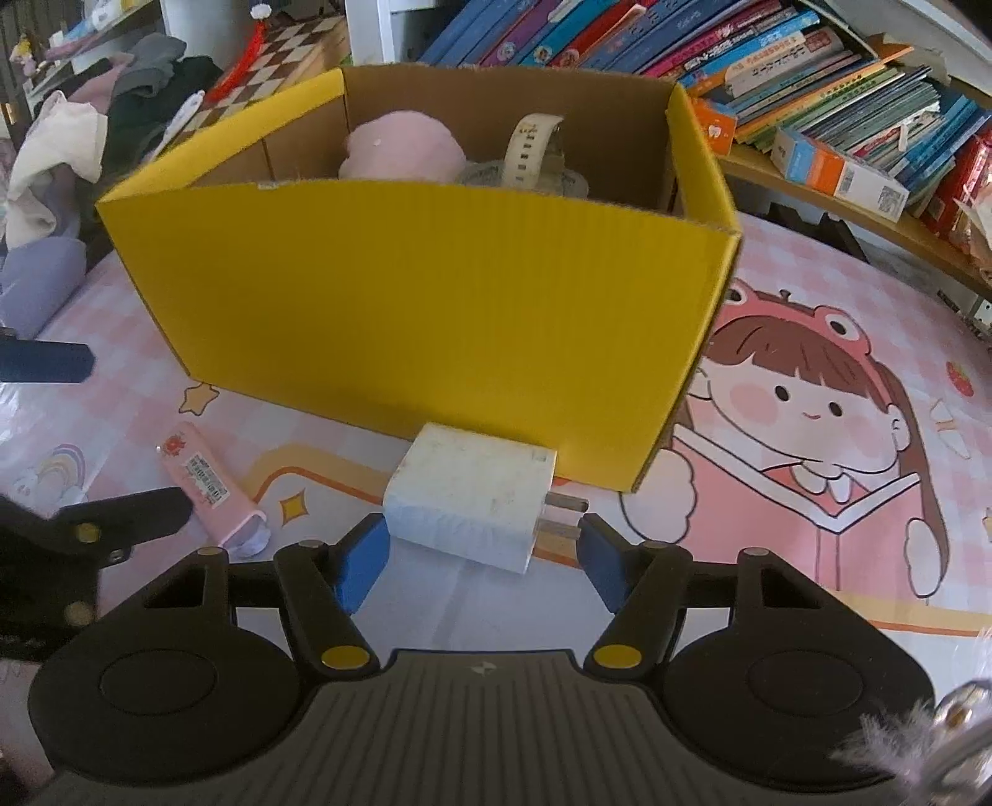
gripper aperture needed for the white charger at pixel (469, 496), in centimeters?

4.9 centimeters

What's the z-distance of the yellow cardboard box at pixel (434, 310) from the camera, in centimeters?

13.2 centimeters

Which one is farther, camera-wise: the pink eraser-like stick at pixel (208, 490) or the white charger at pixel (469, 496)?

The pink eraser-like stick

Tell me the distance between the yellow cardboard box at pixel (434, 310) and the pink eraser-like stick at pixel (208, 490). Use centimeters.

12.0 centimeters

